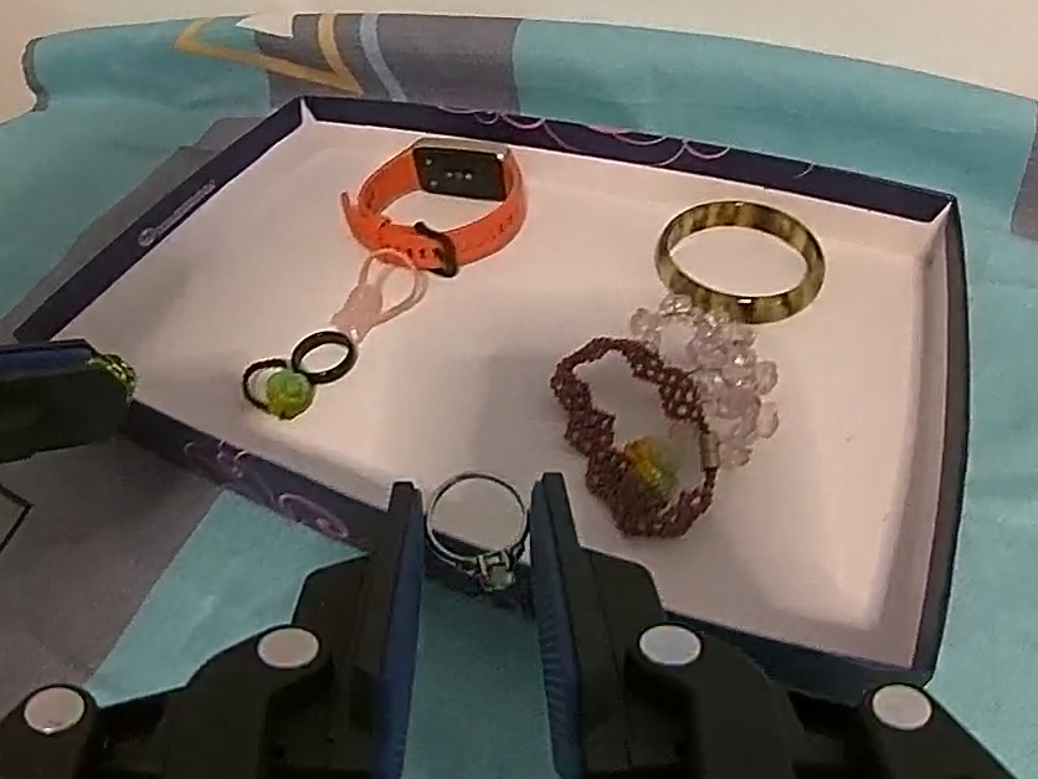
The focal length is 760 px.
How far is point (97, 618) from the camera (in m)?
0.191
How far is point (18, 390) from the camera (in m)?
0.140
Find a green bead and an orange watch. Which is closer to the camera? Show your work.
Green bead: pixel (289, 391), depth ≈ 23.6 cm
Orange watch: pixel (427, 168), depth ≈ 31.7 cm
Comparison: 23.6 < 31.7
Closer to the camera: green bead
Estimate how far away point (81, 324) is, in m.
0.267
